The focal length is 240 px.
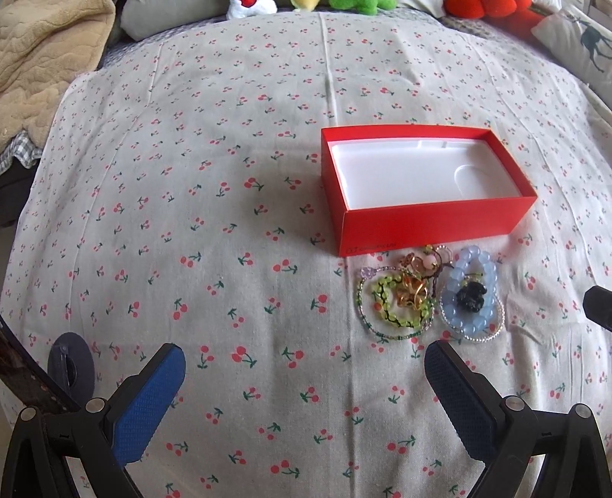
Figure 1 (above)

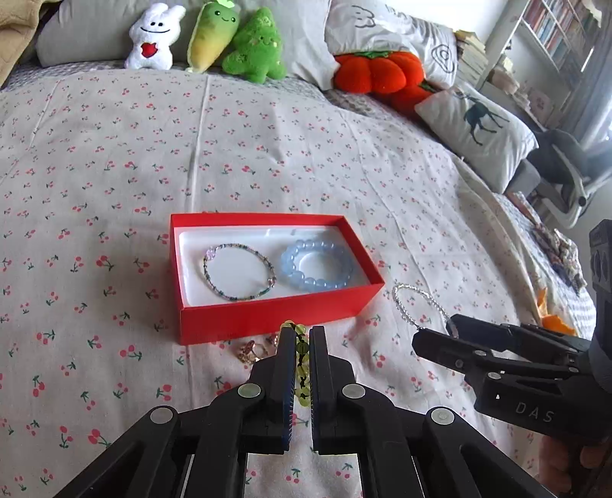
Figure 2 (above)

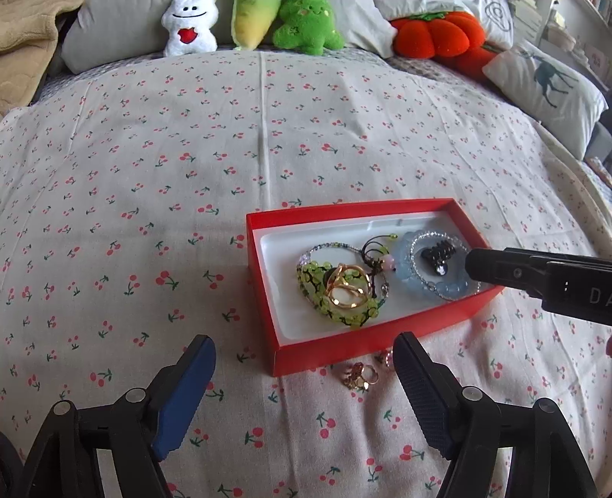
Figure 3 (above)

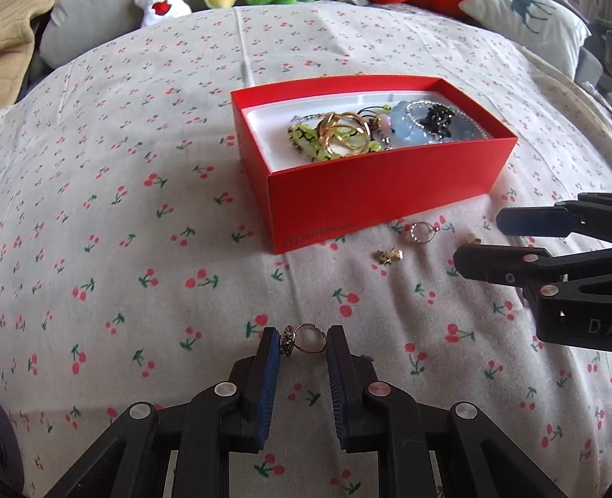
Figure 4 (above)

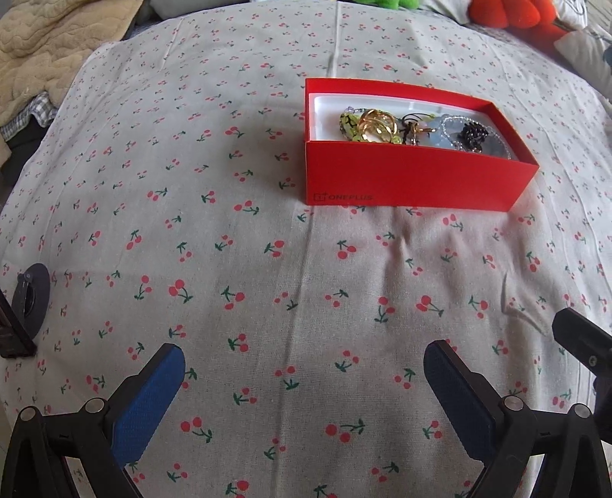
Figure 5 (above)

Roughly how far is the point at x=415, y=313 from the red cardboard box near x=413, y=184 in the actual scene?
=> 3 inches
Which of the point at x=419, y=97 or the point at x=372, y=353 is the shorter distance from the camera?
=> The point at x=372, y=353
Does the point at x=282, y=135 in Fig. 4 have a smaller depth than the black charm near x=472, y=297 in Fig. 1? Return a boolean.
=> True
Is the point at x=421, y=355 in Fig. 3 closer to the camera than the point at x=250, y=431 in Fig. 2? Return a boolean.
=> False
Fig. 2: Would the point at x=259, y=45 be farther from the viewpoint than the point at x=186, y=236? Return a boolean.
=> True
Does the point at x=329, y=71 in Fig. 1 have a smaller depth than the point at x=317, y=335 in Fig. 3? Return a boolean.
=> False
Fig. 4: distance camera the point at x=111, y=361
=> 5 inches
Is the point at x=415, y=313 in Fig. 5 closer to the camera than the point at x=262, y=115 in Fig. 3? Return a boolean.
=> True
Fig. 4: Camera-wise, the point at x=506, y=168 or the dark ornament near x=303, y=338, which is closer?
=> The dark ornament near x=303, y=338
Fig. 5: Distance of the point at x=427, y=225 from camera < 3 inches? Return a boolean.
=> False
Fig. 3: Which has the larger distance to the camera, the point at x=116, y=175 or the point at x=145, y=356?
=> The point at x=116, y=175
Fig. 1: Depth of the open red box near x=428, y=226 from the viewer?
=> 8 inches
